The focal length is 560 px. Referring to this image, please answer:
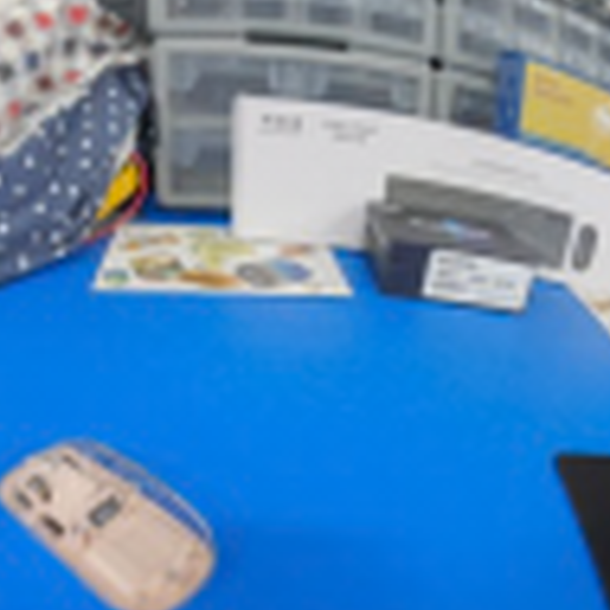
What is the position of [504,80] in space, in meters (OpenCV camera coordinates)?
(0.221, -0.239, 0.524)

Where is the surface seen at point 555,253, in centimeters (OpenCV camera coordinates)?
(28.4, -6.9, 58.0)

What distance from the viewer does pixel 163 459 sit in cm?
27.8

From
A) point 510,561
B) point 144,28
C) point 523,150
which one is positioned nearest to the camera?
point 510,561

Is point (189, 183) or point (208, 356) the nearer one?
point (208, 356)

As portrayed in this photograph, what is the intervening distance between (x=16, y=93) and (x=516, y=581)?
1.653ft

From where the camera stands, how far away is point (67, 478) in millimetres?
228

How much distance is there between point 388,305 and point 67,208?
0.923 feet

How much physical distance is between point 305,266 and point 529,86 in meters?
0.303

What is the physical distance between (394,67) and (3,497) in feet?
1.727

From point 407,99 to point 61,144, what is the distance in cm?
34.6

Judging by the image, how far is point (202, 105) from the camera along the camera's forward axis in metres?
0.547

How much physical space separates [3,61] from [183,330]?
0.949ft

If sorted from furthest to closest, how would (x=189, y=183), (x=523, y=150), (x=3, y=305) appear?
(x=189, y=183) → (x=523, y=150) → (x=3, y=305)

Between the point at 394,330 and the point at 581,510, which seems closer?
the point at 581,510

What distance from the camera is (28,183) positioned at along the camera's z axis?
0.424 m

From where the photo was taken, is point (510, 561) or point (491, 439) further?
point (491, 439)

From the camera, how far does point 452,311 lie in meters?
0.484

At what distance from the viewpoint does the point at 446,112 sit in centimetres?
56.8

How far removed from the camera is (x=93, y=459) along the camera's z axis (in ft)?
0.885

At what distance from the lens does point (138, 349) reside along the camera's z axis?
367 mm

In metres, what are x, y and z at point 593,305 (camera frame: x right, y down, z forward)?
(0.330, -0.018, 0.569)

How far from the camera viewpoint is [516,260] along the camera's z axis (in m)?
0.486
